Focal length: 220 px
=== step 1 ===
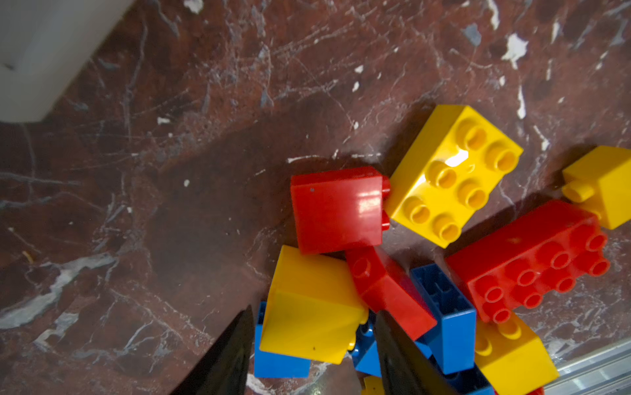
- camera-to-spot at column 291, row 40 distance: 0.086 m.
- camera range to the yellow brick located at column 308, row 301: 0.090 m.
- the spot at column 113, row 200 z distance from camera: 0.102 m.
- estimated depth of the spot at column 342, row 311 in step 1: 0.093 m.
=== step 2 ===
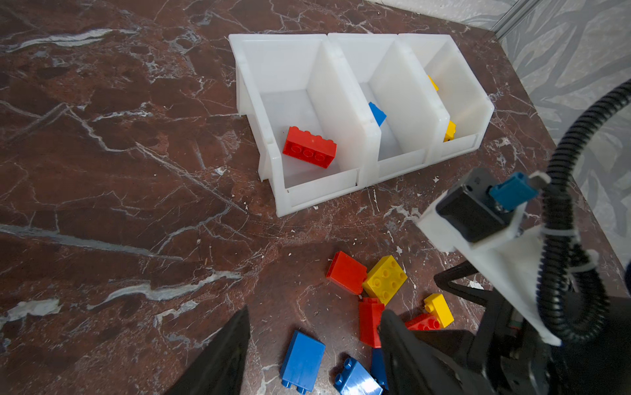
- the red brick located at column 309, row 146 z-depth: 0.274 m.
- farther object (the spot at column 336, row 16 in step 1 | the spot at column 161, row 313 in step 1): The spot at column 161, row 313 in step 1.
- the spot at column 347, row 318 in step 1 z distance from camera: 0.094 m.
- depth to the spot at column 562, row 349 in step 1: 0.163 m.
